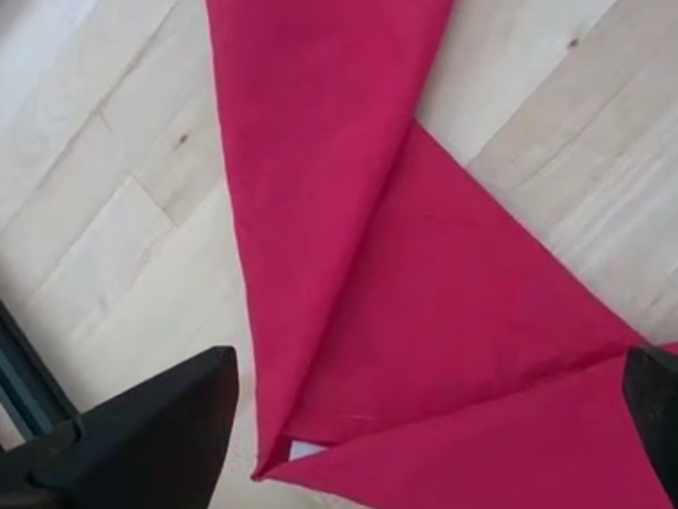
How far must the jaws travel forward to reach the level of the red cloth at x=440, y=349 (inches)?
Roughly 5.0 inches.

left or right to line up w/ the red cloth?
Right.

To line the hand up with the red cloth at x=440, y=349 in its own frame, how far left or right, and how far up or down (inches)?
Right by 0.6 inches / down by 2.4 inches.

